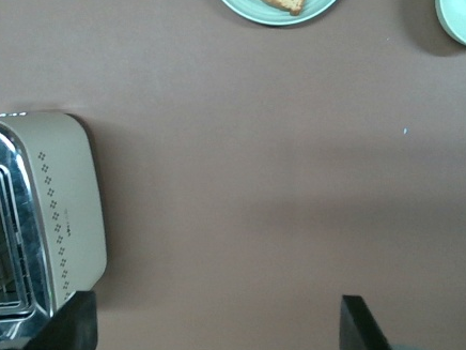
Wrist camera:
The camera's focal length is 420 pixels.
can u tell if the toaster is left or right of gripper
Left
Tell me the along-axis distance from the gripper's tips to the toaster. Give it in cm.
Around 24.3 centimeters
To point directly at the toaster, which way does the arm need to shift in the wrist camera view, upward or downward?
Up
